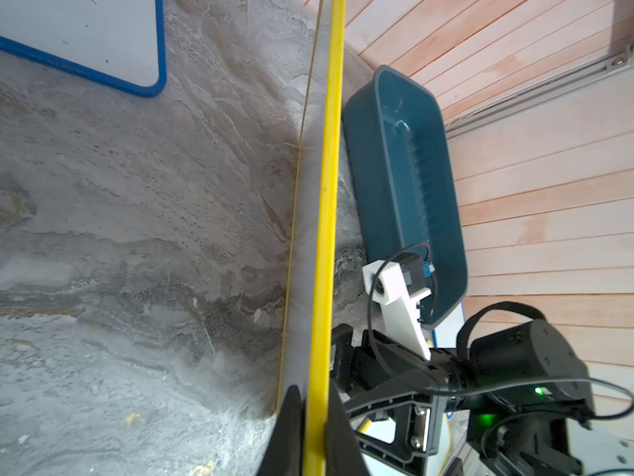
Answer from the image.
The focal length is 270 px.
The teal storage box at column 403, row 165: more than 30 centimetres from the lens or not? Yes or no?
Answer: yes
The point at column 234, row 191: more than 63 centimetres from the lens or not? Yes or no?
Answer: no
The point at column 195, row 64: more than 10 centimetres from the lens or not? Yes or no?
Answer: yes
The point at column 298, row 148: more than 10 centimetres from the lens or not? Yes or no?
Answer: yes
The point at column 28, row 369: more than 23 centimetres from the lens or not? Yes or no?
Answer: no
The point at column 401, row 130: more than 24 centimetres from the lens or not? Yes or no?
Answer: yes
